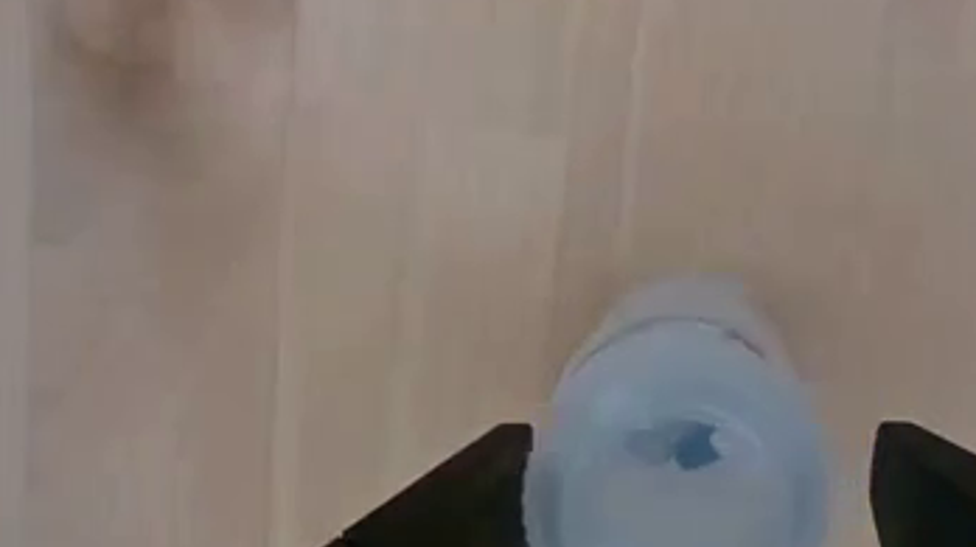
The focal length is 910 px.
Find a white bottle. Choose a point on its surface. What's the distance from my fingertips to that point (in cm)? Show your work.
Where the fingertips would meet: pixel (700, 474), depth ~ 11.0 cm
White bottle: pixel (674, 503), depth ~ 9.2 cm
Forward = object depth - fingertip depth = 9.2 - 11.0 = -1.8 cm
Right of the fingertips ~ -0.4 cm
Down from the fingertips ~ 0.0 cm
Distance = sqrt(forward**2 + right**2 + down**2) = sqrt((-1.8)**2 + (-0.4)**2 + 0.0**2) = 1.8 cm
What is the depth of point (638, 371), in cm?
9.4
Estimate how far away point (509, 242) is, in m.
0.149
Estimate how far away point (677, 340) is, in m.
0.096
